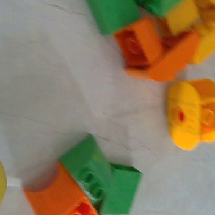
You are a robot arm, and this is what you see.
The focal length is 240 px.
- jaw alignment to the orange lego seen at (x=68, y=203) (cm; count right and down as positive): (-3.6, 6.5)
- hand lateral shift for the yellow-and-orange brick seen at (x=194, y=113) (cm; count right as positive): 6.0
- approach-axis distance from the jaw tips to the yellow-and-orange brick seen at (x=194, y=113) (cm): 10.5
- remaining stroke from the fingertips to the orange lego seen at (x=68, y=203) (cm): 3.6
